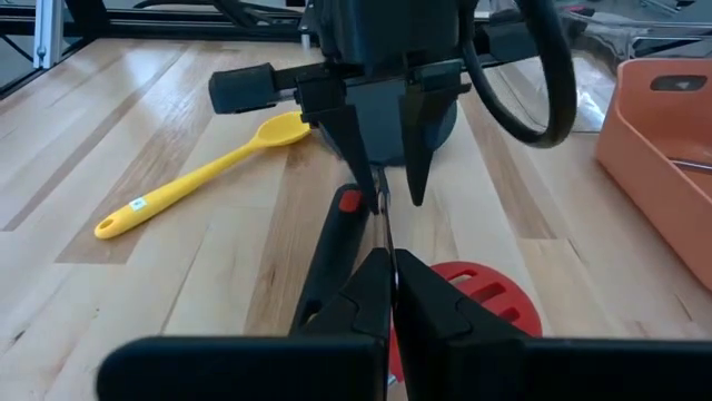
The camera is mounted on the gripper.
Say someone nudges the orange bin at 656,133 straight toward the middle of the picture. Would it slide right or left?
left
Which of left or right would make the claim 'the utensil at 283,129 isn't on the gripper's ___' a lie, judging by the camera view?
left
